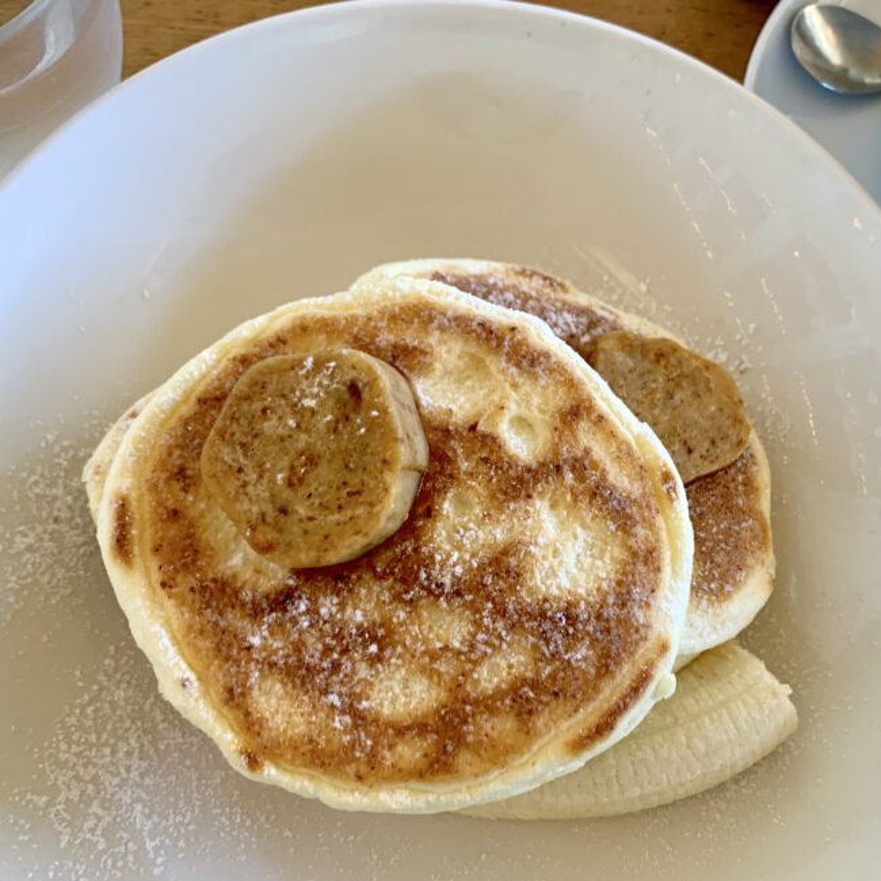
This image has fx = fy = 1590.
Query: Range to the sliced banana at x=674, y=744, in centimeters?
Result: ~34.5 centimeters
